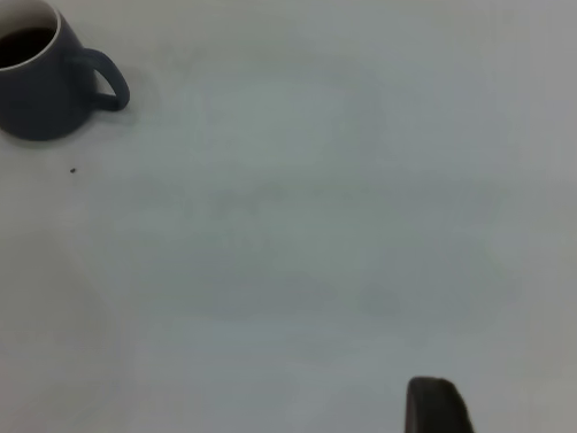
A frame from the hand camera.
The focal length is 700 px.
Q1. What's the distance between the grey cup near [31, 83] and point [27, 393], in centimeters? Answer in a sentence.
A1. They're about 23.1 cm apart.

Q2. Quick check: how far is point [338, 29] from point [105, 124], in centimeters? Tell me briefly.
A2. Approximately 23.4 cm.

Q3. Does the grey cup near [31, 83] fall at a range of less than 100 cm from the camera?
A3. yes

Q4. distance camera point [105, 124]
[centimeters] Tell me briefly.
A4. 60.8 cm, roughly.

Q5. Work out which of point [177, 386] and point [338, 29] is closer to the camera. Tell me briefly.
A5. Should be point [177, 386].

Q6. Please compute the straight-line distance between point [253, 230] and point [514, 146]. [centimeters] Answer in a sentence.
A6. I'd say 22.9 cm.

Q7. Need depth of point [514, 146] from the camera. [centimeters] Answer in a sentence.
A7. Point [514, 146] sits about 58.7 cm away.

